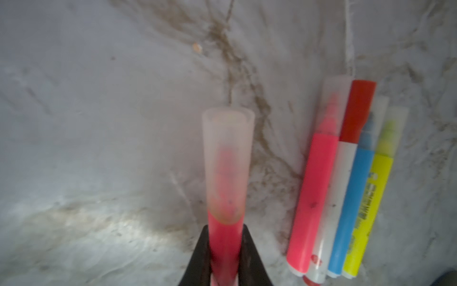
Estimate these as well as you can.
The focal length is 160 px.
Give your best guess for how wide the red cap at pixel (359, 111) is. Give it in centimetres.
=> 1.6 cm
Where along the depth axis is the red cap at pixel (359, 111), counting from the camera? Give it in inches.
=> 4.1 in
